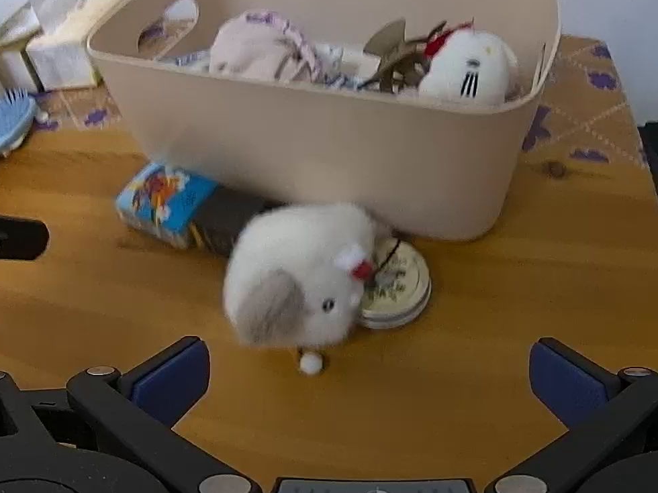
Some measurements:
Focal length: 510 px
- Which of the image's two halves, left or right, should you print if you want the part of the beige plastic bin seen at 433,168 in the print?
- Right.
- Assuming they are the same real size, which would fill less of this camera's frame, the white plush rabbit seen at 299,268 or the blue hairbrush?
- The blue hairbrush.
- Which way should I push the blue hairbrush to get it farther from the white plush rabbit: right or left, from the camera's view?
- Left.
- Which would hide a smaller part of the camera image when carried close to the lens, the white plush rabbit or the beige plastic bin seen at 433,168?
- The white plush rabbit.
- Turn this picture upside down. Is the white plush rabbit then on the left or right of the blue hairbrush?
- Left.
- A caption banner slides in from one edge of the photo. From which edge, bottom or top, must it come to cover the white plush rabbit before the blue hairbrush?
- Bottom.
